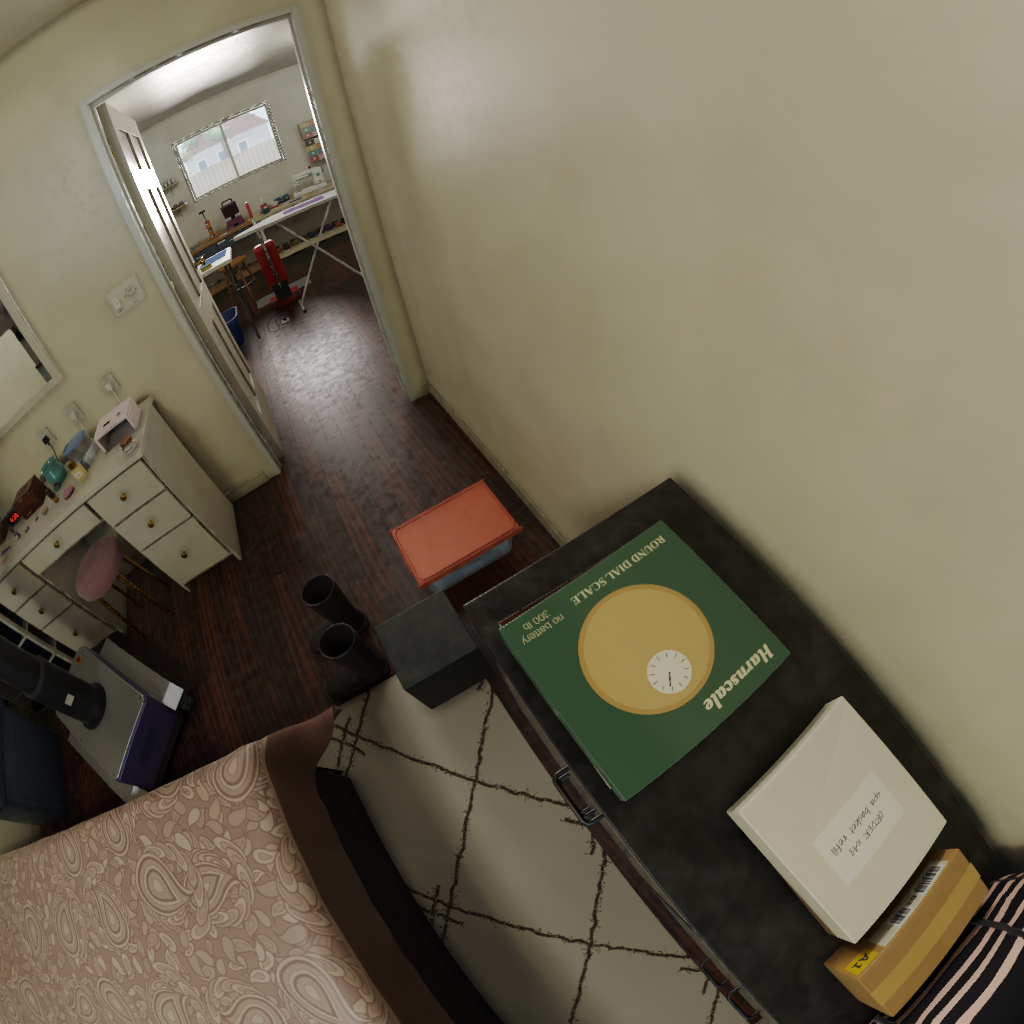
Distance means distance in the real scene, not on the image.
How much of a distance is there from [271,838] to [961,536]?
122.9cm

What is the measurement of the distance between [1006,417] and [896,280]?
171 millimetres

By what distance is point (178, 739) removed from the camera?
1316mm

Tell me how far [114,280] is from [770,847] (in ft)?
7.621

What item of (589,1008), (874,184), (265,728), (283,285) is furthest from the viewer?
(283,285)

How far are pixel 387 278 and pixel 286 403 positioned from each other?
1179 mm

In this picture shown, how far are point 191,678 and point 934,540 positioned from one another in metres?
2.273

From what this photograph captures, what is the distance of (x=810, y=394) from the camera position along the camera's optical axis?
45.7 cm

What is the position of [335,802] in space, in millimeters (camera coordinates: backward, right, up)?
(-1000, -491, -808)

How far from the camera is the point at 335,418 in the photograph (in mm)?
2321

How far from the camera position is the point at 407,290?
5.767ft

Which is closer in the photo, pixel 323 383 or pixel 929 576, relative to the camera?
pixel 929 576

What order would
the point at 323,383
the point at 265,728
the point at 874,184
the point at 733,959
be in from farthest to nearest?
the point at 323,383 > the point at 265,728 > the point at 733,959 > the point at 874,184

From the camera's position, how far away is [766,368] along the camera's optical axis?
19.74 inches

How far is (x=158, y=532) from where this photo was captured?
4.736 feet

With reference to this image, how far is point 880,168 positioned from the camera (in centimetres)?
22.1

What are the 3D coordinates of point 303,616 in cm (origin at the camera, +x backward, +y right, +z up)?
(-161.6, -82.6, -41.4)

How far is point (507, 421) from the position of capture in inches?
59.84

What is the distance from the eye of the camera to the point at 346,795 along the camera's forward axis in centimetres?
109.2

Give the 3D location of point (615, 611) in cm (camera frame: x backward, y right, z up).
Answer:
(-59.3, 14.1, -13.6)

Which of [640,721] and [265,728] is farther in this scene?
[265,728]

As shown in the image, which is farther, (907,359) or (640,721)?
(640,721)

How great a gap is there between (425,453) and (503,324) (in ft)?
3.350
